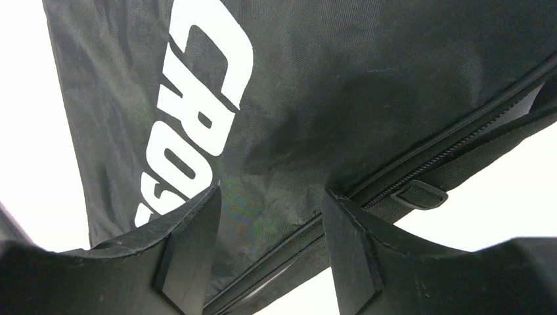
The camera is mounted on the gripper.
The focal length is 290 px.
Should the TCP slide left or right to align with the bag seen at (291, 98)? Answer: Right
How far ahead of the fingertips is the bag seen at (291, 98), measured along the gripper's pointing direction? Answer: 26 millimeters
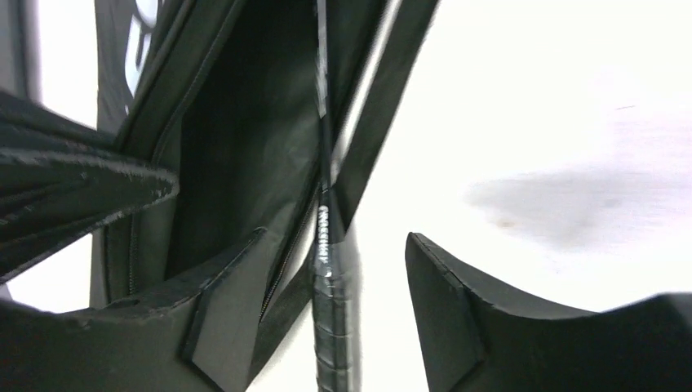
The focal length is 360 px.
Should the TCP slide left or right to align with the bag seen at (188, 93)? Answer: Left
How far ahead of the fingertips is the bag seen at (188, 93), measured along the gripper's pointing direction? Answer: 38 millimeters
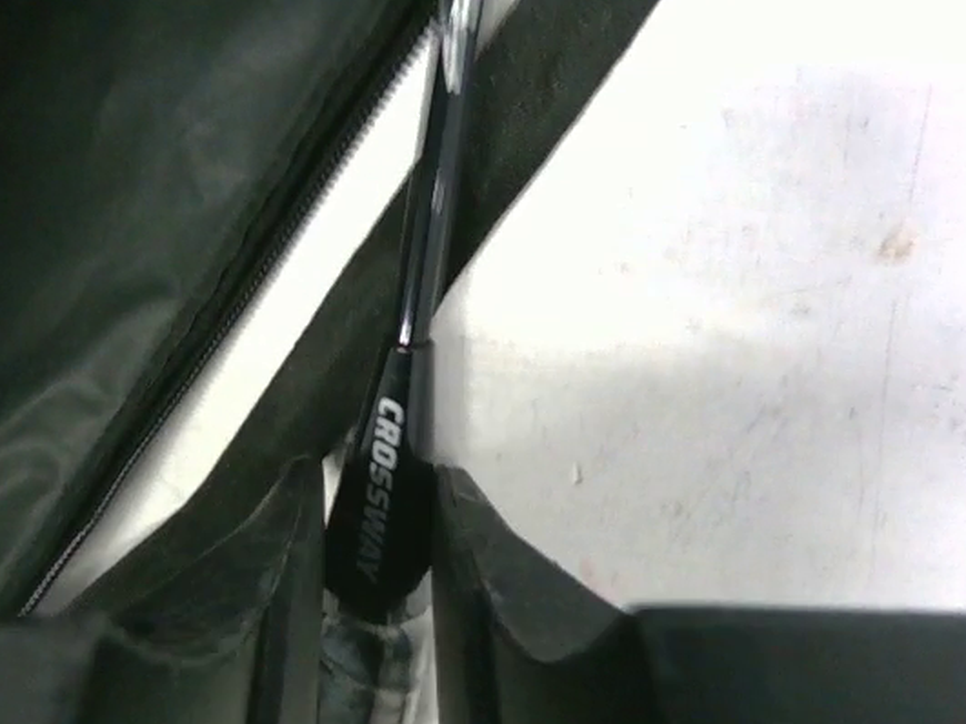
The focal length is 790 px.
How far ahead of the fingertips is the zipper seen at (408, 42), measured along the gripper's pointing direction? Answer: 43 millimeters
